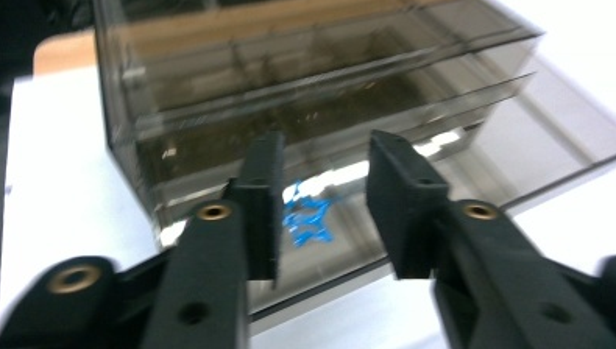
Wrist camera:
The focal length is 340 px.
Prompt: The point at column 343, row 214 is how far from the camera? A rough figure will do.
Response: 0.24 metres

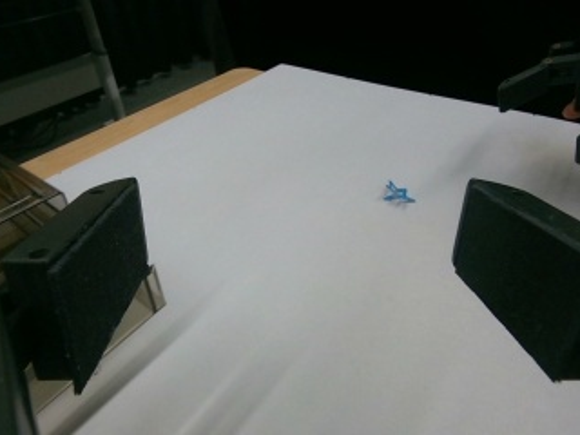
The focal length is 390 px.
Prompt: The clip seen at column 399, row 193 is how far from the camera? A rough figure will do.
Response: 0.38 metres

